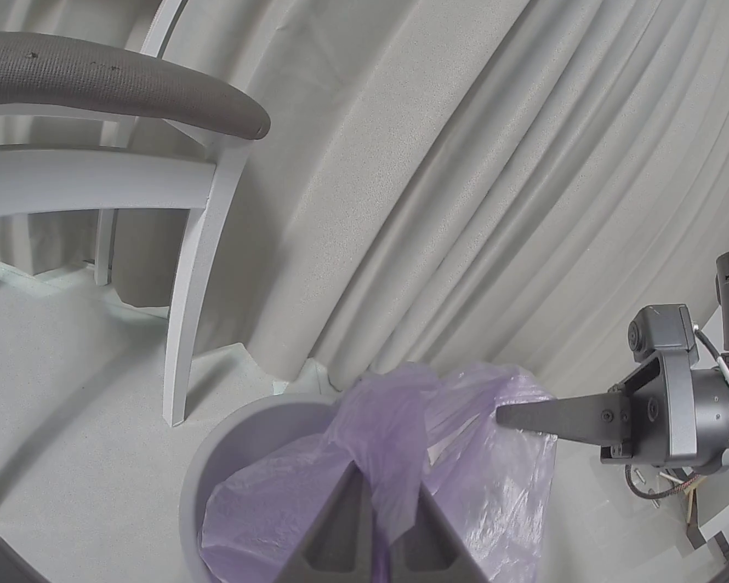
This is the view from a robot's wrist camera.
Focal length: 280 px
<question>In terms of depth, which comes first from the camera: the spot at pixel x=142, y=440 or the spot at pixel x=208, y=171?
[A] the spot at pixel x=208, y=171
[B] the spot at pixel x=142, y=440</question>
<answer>A</answer>
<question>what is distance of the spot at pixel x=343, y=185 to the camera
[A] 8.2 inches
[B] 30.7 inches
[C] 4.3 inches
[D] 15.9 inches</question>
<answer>D</answer>
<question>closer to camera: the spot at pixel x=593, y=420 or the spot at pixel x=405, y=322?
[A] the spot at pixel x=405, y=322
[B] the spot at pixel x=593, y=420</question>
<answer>B</answer>
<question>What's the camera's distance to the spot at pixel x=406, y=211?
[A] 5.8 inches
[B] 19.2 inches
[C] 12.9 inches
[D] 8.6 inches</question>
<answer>B</answer>
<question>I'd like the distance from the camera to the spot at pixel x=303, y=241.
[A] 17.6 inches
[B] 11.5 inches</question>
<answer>A</answer>
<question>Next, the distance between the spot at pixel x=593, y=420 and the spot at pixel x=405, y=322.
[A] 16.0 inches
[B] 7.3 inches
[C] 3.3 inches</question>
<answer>A</answer>
